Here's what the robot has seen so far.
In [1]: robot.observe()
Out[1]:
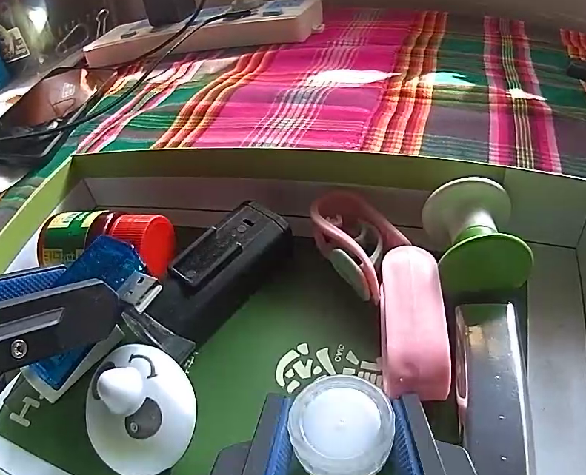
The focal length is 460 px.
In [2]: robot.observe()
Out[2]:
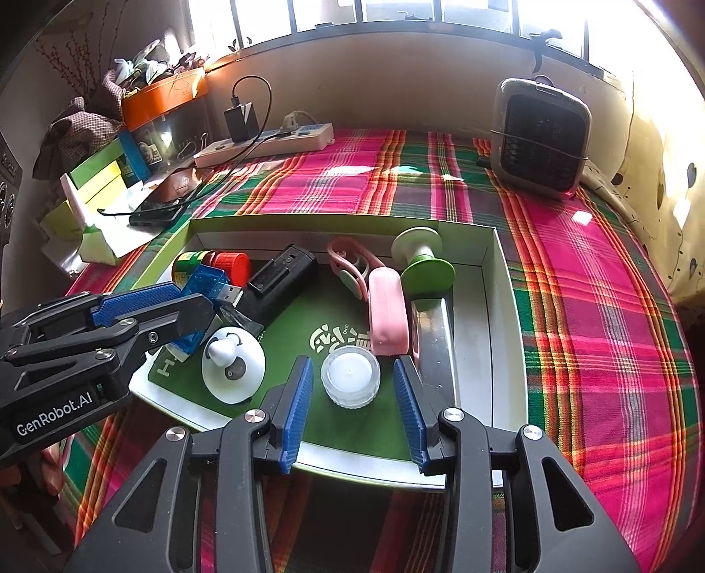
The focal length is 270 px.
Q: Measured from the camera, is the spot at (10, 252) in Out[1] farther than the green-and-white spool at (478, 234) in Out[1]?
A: yes
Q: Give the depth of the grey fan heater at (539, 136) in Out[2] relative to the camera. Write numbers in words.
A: twenty centimetres
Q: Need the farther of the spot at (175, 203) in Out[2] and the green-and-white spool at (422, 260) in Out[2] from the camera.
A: the spot at (175, 203) in Out[2]
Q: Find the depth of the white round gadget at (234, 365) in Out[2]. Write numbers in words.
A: twelve centimetres
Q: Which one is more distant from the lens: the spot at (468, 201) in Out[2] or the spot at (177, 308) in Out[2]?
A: the spot at (468, 201) in Out[2]
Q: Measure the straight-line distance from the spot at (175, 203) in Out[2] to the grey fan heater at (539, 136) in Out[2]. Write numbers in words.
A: forty-four centimetres
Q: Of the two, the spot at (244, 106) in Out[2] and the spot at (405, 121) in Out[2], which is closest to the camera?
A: the spot at (244, 106) in Out[2]
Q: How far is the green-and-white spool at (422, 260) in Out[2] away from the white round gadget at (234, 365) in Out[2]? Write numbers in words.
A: eleven centimetres
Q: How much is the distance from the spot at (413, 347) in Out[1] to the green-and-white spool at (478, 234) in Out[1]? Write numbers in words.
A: five centimetres
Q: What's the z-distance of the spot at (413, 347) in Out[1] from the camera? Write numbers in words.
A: twelve centimetres
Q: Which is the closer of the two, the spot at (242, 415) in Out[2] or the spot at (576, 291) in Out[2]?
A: the spot at (242, 415) in Out[2]
